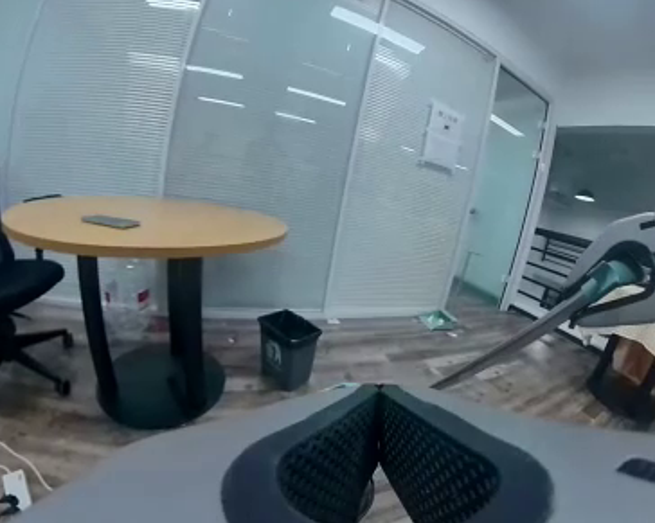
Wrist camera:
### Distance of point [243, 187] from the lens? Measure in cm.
Around 154 centimetres.

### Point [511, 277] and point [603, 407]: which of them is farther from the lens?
Point [511, 277].

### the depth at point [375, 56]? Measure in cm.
Around 148 centimetres.

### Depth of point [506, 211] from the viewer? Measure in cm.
Around 232 centimetres.

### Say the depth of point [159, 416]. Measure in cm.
Around 91 centimetres.

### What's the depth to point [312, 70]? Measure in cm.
Around 143 centimetres.

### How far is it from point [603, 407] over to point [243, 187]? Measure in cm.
Around 256 centimetres.

